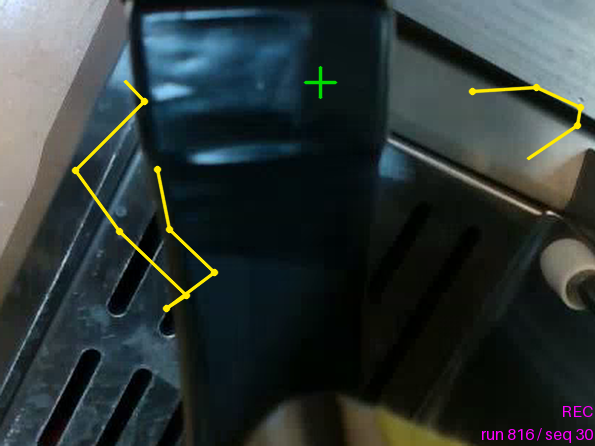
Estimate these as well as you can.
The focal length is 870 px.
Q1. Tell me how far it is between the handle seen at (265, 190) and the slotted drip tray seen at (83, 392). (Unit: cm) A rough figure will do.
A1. Estimated: 18 cm.

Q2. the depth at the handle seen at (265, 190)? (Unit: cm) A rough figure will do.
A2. I'd estimate 9 cm.

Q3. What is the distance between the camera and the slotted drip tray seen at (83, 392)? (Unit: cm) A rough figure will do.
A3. Roughly 25 cm.

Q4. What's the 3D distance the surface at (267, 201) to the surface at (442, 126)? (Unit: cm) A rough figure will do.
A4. approx 15 cm

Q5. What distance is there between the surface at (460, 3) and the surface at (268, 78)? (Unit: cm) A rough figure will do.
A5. Best guess: 15 cm.

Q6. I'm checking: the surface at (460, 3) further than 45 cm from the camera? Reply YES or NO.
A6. NO

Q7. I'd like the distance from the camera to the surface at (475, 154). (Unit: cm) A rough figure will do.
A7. Roughly 24 cm from the viewpoint.

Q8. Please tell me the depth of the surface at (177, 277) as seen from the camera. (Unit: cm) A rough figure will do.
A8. It's about 10 cm away.

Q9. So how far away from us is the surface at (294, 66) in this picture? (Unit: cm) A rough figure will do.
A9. It's roughly 9 cm from the lens.

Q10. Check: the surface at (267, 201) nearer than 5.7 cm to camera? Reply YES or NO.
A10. NO

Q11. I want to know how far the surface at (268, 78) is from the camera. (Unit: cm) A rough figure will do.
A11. Somewhere near 9 cm.

